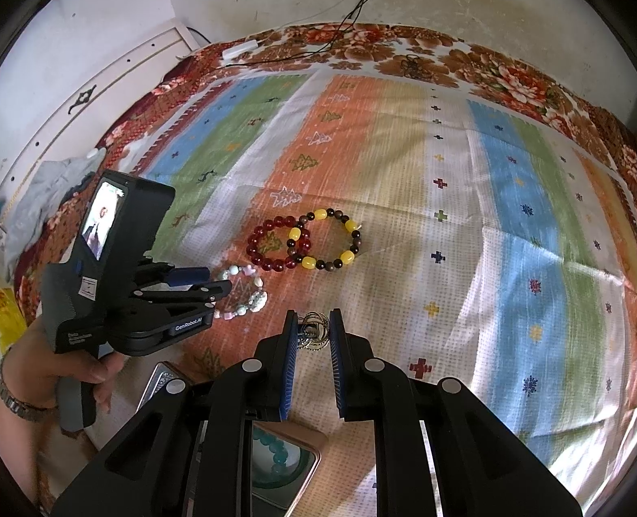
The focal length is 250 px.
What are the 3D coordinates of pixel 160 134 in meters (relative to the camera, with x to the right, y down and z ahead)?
(-0.386, -0.306, 0.463)

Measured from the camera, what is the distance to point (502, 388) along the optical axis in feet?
0.55

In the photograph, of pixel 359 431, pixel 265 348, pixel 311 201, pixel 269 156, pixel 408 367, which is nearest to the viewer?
pixel 265 348

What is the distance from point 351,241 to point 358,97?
0.34 m

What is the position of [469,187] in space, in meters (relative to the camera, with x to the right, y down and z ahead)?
(0.206, -0.098, 0.284)

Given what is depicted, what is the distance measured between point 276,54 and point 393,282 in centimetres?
81.5

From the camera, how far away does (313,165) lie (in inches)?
13.09

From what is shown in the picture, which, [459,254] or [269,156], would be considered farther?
[269,156]

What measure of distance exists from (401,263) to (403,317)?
0.06 m

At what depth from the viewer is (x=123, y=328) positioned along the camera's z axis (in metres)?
0.10

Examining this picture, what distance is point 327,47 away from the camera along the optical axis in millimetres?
578

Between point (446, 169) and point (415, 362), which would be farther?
point (446, 169)

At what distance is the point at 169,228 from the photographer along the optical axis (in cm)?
30.5

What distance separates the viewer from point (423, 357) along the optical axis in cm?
20.1

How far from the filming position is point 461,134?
34.3 centimetres

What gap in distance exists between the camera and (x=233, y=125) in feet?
1.37

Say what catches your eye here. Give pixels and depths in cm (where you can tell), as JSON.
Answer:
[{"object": "pastel shell-and-star bracelet", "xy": [254, 296]}, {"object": "teal bead bracelet", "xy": [274, 448]}, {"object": "striped cloth", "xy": [501, 258], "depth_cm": 23.1}, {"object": "dark red bracelet", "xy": [278, 244]}, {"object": "floral bedspread", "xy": [501, 76]}, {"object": "yellow-and-black bracelet", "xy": [327, 240]}]

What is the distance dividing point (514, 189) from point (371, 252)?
0.839ft
